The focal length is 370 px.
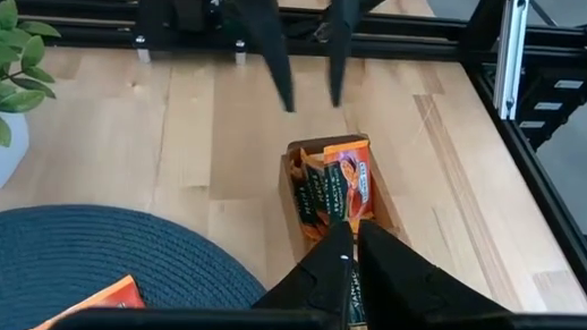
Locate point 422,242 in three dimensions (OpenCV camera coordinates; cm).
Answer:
(11.7, 7.0, 32.3)

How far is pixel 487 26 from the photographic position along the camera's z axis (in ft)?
1.492

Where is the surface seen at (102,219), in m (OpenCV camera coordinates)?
(-0.154, 0.044, 0.305)

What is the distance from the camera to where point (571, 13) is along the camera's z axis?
228.2 centimetres

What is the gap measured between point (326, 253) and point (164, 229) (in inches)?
10.00

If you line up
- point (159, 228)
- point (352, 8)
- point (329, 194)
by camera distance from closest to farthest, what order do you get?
point (352, 8), point (329, 194), point (159, 228)

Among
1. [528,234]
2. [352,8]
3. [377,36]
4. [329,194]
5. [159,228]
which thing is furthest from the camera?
[377,36]

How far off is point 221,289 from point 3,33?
229 mm

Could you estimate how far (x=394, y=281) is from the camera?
0.224 feet

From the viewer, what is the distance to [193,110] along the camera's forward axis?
0.391 meters

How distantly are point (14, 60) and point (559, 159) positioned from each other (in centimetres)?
183.1

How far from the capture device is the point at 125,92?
39.6 centimetres

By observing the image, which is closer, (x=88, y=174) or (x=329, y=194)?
(x=329, y=194)

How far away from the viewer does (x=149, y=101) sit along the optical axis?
0.392m

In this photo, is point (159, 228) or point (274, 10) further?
point (159, 228)

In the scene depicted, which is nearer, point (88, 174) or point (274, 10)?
point (274, 10)

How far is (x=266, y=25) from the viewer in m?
0.180

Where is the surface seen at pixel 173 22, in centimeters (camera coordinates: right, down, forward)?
(-13.4, -16.1, 42.7)

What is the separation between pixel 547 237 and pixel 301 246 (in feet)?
0.828

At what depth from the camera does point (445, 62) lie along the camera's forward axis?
49.2 cm

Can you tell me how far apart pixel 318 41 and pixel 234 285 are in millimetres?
312

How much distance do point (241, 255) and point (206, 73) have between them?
0.226 meters

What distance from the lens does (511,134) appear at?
416 mm
